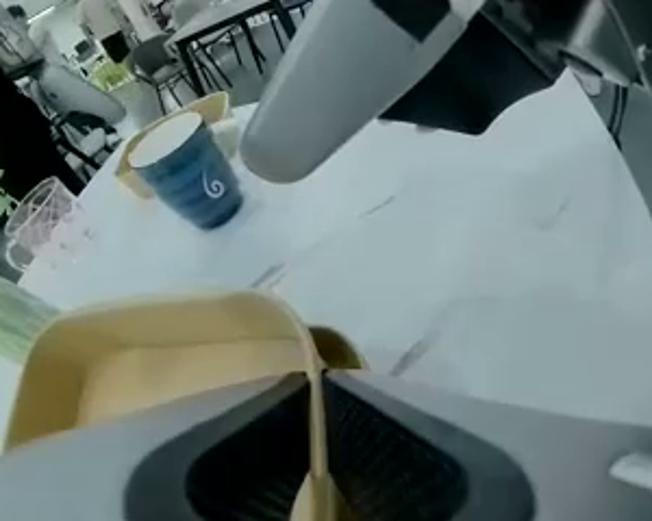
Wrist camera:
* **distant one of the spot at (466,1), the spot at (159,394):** The spot at (159,394).
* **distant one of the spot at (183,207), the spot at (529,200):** The spot at (183,207).
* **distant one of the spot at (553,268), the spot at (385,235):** The spot at (385,235).
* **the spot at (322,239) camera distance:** 25.4 centimetres.
